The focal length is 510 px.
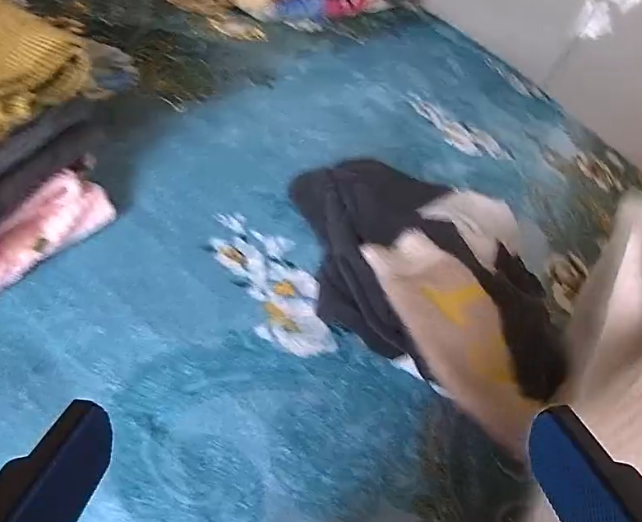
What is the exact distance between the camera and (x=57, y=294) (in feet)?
1.368

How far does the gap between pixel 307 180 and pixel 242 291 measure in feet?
0.602

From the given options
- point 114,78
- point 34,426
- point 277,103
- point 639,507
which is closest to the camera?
point 639,507

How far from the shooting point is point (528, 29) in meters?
1.524

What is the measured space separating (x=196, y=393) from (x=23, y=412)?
0.486 ft

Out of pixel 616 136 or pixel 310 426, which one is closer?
pixel 310 426

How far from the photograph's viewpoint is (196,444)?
0.377m

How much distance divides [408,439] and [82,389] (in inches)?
11.55

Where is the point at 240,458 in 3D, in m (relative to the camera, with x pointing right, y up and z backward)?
(-0.064, -0.159, -0.382)

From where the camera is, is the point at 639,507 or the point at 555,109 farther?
the point at 555,109

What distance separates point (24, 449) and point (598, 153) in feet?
4.582

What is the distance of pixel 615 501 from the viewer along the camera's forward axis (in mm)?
71

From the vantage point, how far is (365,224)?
0.564 metres

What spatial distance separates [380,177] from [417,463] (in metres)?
0.346

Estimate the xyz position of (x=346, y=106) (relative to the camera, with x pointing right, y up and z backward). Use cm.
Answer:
(4.5, 26.6, -84.3)

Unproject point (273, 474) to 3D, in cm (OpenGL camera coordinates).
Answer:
(-3.8, -17.3, -38.3)

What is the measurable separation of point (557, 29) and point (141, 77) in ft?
4.693

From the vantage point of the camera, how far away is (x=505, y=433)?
470 mm

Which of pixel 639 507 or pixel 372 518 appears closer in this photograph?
pixel 639 507

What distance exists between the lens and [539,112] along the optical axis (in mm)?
1212

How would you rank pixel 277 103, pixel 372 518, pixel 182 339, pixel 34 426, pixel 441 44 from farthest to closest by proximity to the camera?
pixel 441 44, pixel 277 103, pixel 182 339, pixel 372 518, pixel 34 426

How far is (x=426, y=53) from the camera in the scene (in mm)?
1200

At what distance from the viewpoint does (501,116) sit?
1096 mm
